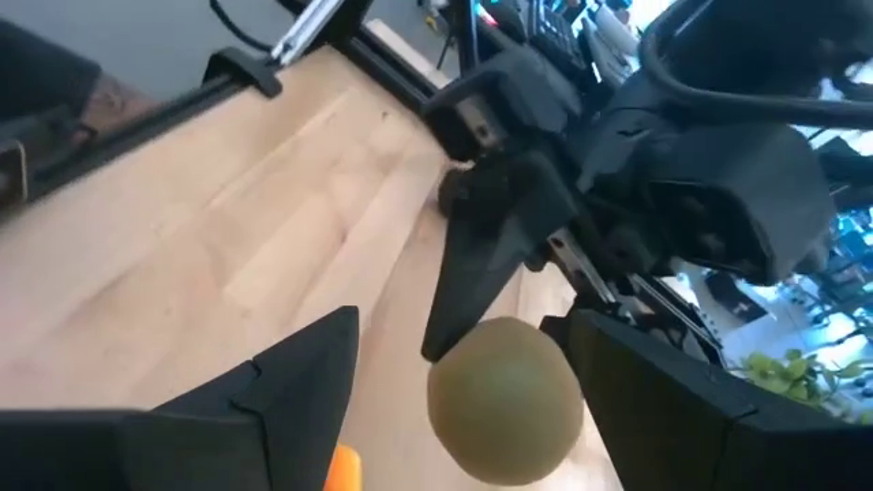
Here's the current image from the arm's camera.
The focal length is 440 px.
Question: What do the fingertips have to move, sideways, up/down and forward/back, to reach the fruit (cm)? Tell me briefly.
Answer: Go 1.0 cm to the right, 2.8 cm down and 0.8 cm forward.

